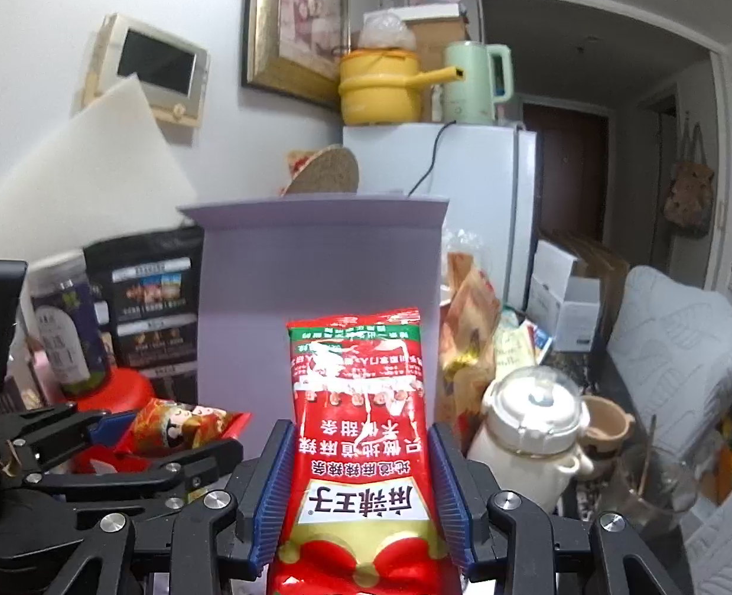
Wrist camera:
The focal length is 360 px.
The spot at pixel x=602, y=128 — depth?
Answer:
2813 mm
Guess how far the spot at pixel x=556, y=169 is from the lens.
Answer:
3164 mm
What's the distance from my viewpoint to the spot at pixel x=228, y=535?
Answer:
65 mm
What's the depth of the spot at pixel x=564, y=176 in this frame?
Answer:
3150 mm
